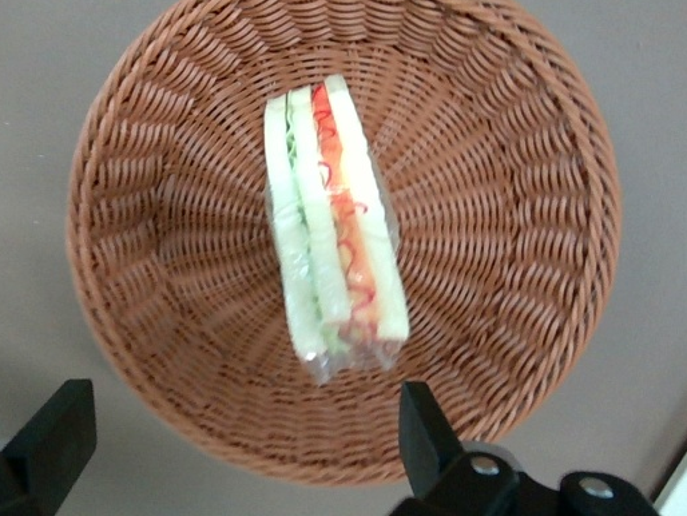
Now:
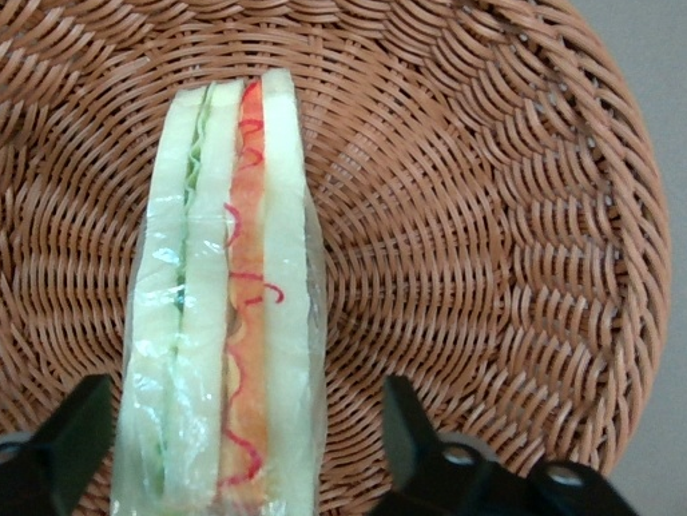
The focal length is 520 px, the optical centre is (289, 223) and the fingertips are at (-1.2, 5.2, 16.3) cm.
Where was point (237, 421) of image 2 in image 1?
[354, 277]
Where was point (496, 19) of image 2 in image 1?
[472, 20]
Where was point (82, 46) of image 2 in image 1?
[197, 81]
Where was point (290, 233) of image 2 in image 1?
[364, 172]
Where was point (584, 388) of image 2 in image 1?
[575, 259]
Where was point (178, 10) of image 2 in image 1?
[258, 46]
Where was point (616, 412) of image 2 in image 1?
[598, 271]
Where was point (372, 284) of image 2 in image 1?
[416, 214]
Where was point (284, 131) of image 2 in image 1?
[347, 113]
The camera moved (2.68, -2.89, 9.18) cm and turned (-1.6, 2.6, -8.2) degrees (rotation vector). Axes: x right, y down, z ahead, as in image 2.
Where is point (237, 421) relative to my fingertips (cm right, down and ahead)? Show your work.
In image 1: (354, 277)
Lens distortion: small
With the camera's turn undone = (354, 277) rotated by (1.6, -2.6, 8.2) degrees = (323, 269)
Shift in y = 269 - 421 = -152 px
Pixels from centre = 269 - 223 = 46 px
Depth = (focal length * move down - pixels from centre * move ahead) / shift = (520 * (-2.89) - 46 * 9.18) / (-152) = (-1502.8 - 422.28) / (-152) = -1925.08 / (-152) = 12.7 cm
Right of the camera = (x - centre x) * depth / focal length = (237 - 289) * 12.7 / 520 = -1.3 cm
Down from the camera = (y - centre y) * depth / focal length = (421 - 223) * 12.7 / 520 = 4.8 cm
From the fingertips = (right, down, depth) - fingertips = (-1.3, 4.8, 12.7) - (-1.2, 5.2, 16.3) = (-0.1, -0.4, -3.6) cm
Between the fingers? maybe
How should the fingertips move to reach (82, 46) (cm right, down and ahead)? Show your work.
In image 1: (197, 81)
Lens distortion: small
With the camera's turn undone = (197, 81) rotated by (1.6, -2.6, 8.2) degrees = (194, 50)
Shift in x = 194 - 82 = 112 px
Pixels from centre = 194 - 289 = -95 px
Depth = (focal length * move right - pixels from centre * move ahead) / shift = (520 * 2.68 - (-95) * 9.18) / 112 = (1393.6 - (-872.1)) / 112 = 2265.7 / 112 = 20.2 cm
Right of the camera = (x - centre x) * depth / focal length = (82 - 289) * 20.2 / 520 = -8.0 cm
Down from the camera = (y - centre y) * depth / focal length = (46 - 223) * 20.2 / 520 = -6.9 cm
From the fingertips = (right, down, depth) - fingertips = (-8.0, -6.9, 20.2) - (-1.2, 5.2, 16.3) = (-6.8, -12.1, 3.9) cm
Between the fingers? no
